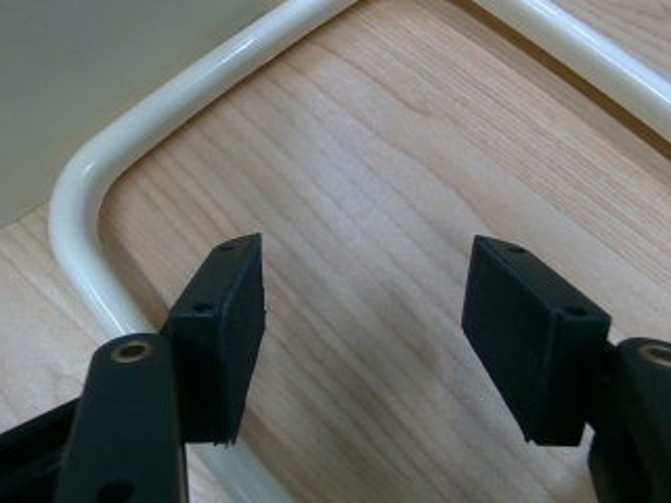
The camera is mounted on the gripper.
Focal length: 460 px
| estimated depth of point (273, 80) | 0.15 m |
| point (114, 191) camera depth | 0.13 m |
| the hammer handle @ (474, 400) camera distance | No hammer handle visible |
